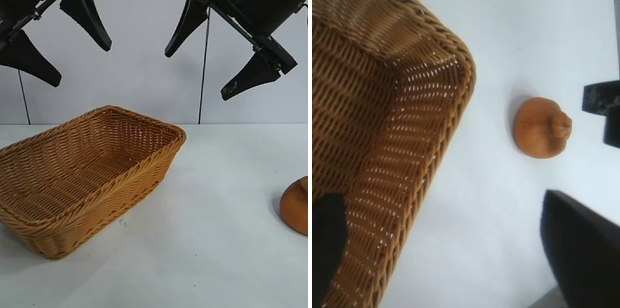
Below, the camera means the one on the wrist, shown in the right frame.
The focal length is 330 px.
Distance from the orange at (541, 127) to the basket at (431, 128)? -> 19.9cm
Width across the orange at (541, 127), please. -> 7.7cm
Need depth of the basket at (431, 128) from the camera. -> 29.9cm
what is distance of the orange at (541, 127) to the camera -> 44.1cm
